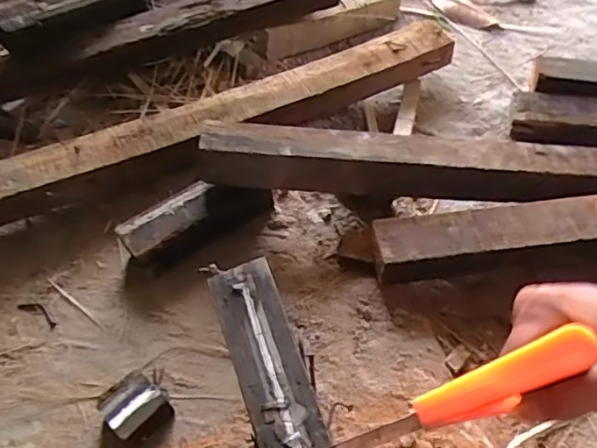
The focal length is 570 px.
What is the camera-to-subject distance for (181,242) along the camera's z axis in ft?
2.072

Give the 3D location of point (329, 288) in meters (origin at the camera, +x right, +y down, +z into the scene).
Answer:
(0.034, 0.069, 0.616)

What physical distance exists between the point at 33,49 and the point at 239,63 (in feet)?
0.917

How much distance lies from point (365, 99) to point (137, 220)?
1.253 ft

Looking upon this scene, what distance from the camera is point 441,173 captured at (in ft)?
2.060

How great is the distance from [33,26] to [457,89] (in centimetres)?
59.9

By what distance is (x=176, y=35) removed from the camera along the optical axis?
82.0cm

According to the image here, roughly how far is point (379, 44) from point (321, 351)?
0.465m

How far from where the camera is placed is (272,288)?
44.6 cm

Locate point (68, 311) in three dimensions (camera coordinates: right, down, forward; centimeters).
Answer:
(-25.1, 9.6, 63.3)

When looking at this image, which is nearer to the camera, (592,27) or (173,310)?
(173,310)

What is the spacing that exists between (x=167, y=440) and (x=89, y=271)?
0.234m

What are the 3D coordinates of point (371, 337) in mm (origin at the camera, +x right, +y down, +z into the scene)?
(74, 115, 576)

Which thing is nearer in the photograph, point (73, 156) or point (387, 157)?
point (387, 157)

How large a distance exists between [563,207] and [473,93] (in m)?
0.290

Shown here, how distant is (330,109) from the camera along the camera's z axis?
0.786 meters

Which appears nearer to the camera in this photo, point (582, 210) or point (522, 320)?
point (522, 320)

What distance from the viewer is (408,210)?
0.717 m

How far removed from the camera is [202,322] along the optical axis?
60.3 centimetres

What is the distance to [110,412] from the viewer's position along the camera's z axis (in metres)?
0.519

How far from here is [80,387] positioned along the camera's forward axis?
0.572 m

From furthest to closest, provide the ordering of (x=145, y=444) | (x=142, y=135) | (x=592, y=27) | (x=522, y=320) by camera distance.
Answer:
1. (x=592, y=27)
2. (x=142, y=135)
3. (x=145, y=444)
4. (x=522, y=320)

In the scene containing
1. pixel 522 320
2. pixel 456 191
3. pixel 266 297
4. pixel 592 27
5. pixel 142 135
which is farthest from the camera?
pixel 592 27
